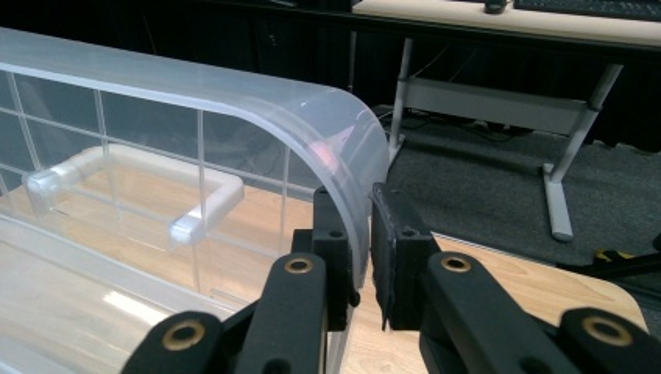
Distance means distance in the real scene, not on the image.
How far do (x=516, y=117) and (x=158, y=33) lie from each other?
4.971 feet

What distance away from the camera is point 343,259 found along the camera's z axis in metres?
0.078

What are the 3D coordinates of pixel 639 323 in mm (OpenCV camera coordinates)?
(313, 136, 339)

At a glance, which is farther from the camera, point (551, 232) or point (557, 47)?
point (551, 232)

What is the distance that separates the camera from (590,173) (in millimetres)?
1621

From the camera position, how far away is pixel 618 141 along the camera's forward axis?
1750 mm

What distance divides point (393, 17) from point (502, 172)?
1.023 m

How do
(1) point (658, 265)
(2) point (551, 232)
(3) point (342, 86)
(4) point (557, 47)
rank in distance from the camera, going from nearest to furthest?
(4) point (557, 47)
(1) point (658, 265)
(2) point (551, 232)
(3) point (342, 86)

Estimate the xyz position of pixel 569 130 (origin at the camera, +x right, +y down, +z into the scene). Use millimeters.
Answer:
(1010, -243, 1409)

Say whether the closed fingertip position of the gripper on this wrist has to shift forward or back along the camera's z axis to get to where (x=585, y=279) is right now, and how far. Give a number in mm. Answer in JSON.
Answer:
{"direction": "forward", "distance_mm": 267}

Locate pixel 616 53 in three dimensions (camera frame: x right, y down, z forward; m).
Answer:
(0.705, -0.330, 0.824)

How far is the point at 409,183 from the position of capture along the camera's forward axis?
5.094 ft

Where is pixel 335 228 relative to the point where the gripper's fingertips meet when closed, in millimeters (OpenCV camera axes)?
(-7, 2, -30)

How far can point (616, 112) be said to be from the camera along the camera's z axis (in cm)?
167.3

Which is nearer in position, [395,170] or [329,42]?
[395,170]

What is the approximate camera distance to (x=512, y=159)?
1.699 meters

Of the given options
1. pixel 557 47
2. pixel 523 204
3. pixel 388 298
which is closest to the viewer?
pixel 388 298

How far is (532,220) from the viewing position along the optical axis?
4.496 ft

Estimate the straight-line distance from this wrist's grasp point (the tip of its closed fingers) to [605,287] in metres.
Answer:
0.407

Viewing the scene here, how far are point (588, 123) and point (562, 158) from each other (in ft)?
0.559

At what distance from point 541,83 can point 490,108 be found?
1.512 feet

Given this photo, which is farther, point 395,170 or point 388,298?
point 395,170

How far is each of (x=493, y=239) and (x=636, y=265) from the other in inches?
16.18

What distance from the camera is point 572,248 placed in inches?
49.45

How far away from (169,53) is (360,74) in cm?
103.3

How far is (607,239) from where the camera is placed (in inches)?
50.89

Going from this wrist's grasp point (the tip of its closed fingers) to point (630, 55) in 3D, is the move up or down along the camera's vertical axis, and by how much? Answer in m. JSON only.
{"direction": "up", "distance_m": 0.331}
